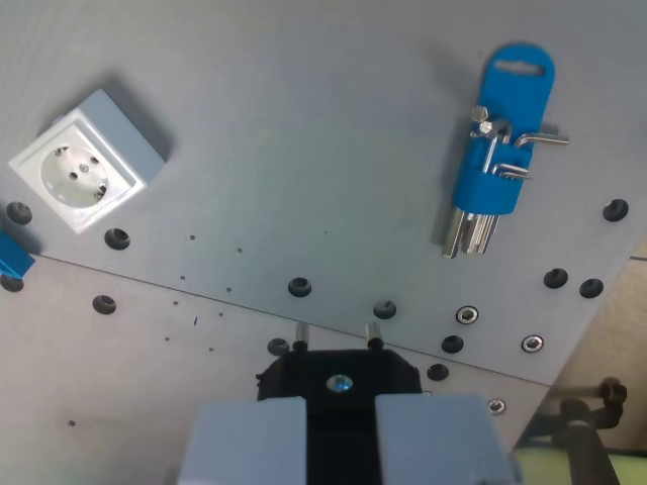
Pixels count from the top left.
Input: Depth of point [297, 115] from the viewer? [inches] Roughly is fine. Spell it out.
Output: sixteen inches
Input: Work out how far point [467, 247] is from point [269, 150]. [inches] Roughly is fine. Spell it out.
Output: six inches
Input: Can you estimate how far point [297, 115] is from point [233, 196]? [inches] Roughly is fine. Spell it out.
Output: three inches
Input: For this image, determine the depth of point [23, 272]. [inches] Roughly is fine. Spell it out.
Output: seventeen inches
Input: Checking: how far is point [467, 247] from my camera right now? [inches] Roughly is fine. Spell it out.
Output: seventeen inches
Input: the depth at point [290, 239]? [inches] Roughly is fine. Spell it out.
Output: eighteen inches
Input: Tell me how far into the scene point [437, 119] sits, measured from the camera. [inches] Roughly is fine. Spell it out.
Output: sixteen inches
